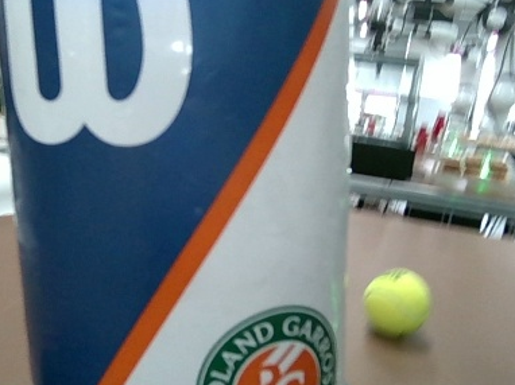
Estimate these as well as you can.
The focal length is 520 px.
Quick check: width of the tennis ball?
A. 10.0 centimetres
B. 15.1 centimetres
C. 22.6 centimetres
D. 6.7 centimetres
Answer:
D.
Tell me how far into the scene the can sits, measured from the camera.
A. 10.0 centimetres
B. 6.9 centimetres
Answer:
B.
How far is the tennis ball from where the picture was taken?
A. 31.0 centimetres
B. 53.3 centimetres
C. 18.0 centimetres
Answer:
B.
